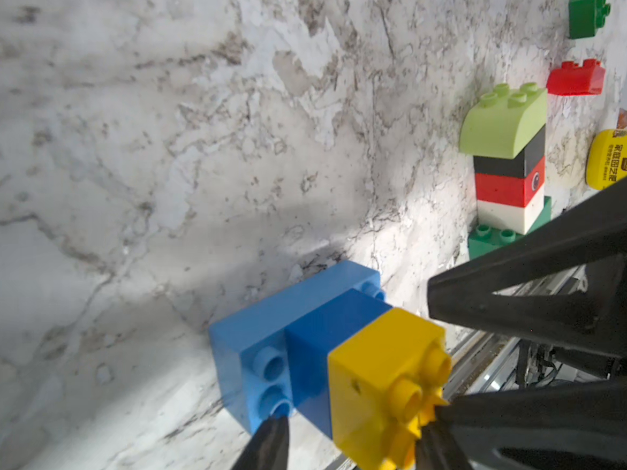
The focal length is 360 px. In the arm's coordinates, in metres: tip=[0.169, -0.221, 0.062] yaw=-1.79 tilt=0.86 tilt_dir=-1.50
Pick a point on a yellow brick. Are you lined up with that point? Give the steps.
Yellow brick: at (375, 380)
Spot straight below the gripper: (349, 434)
Offset right in the image: about 0.000 m
Offset up in the image: about 0.019 m
Image right, in the arm's axes = (cos(yaw), sin(yaw)) = (cos(-1.79), sin(-1.79)) = (-0.217, -0.976)
Image up, in the arm's axes = (-sin(yaw), cos(yaw)) = (0.976, -0.217)
Move = offset right * image right + offset up * image up = 0.000 * (-0.217, -0.976) + 0.019 * (0.976, -0.217) = (0.019, -0.004) m
Target = tip + move = (0.169, -0.221) + (0.019, -0.004) = (0.188, -0.225) m
Distance to move = sqrt(0.019^2 + (-0.004)^2) = 0.019 m
Lined up (within 0.02 m)? 0.019 < 0.02, so yes
